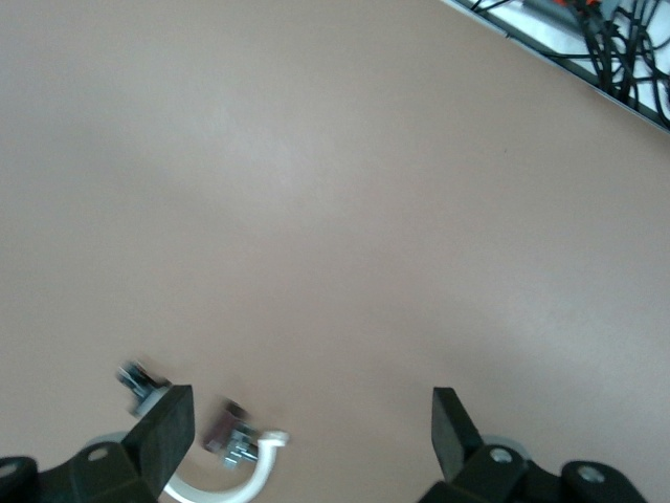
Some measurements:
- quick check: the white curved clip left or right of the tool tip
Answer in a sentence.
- From the hand's current position, the white curved clip is to the left.
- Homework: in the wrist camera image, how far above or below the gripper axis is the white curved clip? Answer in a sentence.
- Viewed through the wrist-mounted camera, the white curved clip is displaced vertically from the gripper's boresight by 202 mm down.
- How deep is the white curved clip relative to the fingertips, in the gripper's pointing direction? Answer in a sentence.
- The gripper's remaining advance to be level with the white curved clip is 333 mm.
